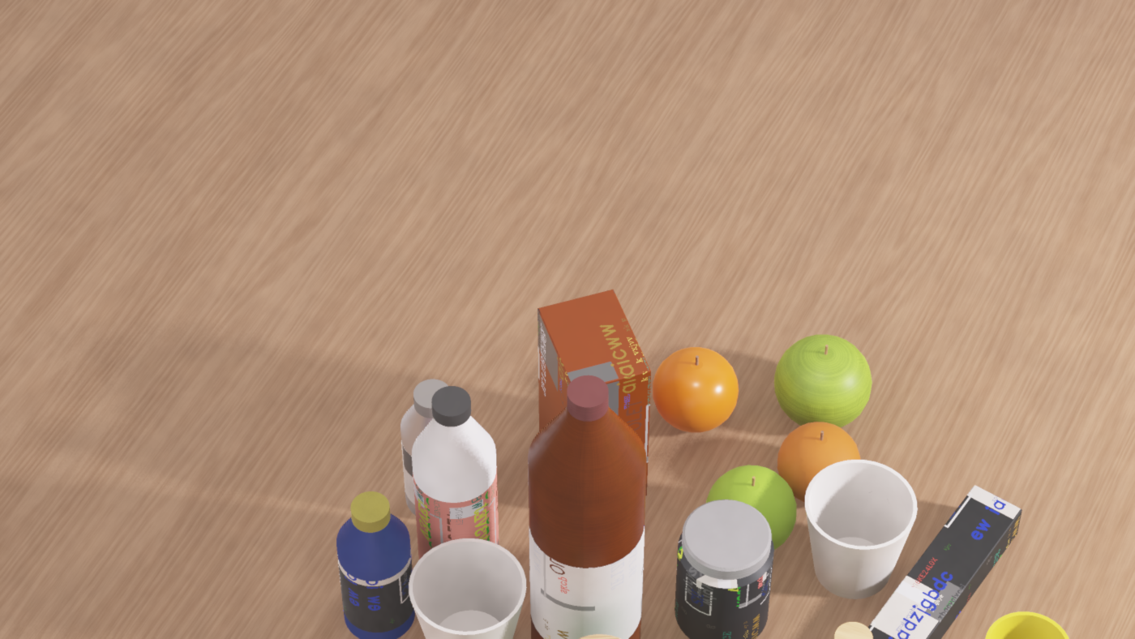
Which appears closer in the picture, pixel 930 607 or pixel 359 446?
pixel 930 607

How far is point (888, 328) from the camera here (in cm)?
244.4

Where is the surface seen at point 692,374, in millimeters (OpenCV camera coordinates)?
(105, 46, 2324)

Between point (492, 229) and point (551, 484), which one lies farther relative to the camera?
point (492, 229)

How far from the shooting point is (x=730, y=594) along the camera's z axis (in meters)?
2.159

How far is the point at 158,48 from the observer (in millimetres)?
2676

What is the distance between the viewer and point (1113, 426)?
7.782 ft

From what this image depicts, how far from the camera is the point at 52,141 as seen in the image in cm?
259.4

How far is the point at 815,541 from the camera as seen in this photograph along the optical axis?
2213 mm

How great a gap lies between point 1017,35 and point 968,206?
236 millimetres

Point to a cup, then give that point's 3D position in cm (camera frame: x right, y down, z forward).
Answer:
(468, 590), at (-8.0, 21.7, 223.0)

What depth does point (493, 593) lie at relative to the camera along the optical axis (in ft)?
7.297

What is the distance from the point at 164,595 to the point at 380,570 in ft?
0.698

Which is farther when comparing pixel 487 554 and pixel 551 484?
pixel 487 554

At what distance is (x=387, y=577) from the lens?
2164mm

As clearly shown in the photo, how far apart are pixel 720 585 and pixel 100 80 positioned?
86.5cm

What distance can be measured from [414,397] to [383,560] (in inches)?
5.62

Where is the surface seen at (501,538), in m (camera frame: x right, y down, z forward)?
(-0.055, 0.181, 2.295)
